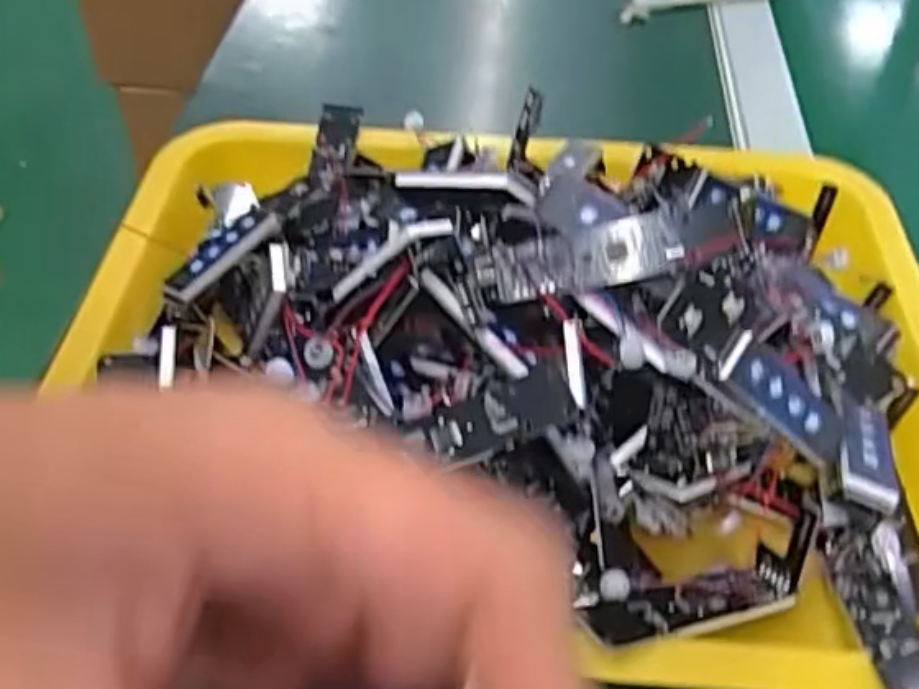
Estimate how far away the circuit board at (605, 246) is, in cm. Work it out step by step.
Opposite edges: (475, 283), (739, 221)
Real size ≈ 8.5 cm
Size in pixels = √((739 − 475)² + (283 − 221)²) = 271 px
Focal length ≈ 930 px
Distance = focal length × real size ÷ size in pixels = 930 × 8.5 ÷ 271 = 29.2 cm
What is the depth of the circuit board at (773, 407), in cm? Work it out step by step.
Opposite edges: (735, 366), (839, 445)
Real size ≈ 4.1 cm
Size in pixels = √((839 − 735)² + (445 − 366)²) = 131 px
Distance = focal length × real size ÷ size in pixels = 930 × 4.1 ÷ 131 = 29.1 cm
